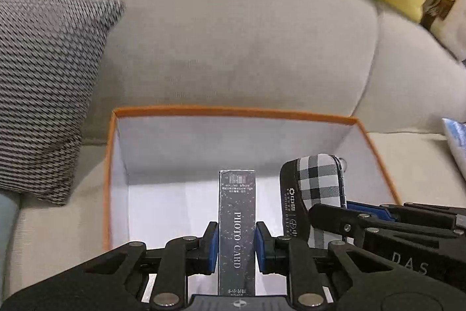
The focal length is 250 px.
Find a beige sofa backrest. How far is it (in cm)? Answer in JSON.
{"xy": [238, 41], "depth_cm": 30.2}
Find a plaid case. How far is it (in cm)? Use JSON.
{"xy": [321, 179], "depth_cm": 16.6}
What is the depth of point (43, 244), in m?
0.21
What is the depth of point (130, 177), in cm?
27.0
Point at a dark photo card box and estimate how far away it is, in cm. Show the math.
Pixel: (237, 226)
Edge pixels: (219, 233), (254, 233)
Span in pixels = 254 − 219 = 35 px
Physical span ≈ 1.8 cm
Distance from the camera = focal length × physical span / span in pixels = 250 × 1.8 / 35 = 12.9 cm
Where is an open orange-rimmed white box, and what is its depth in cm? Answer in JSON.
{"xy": [238, 110], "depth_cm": 23.3}
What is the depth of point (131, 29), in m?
0.24
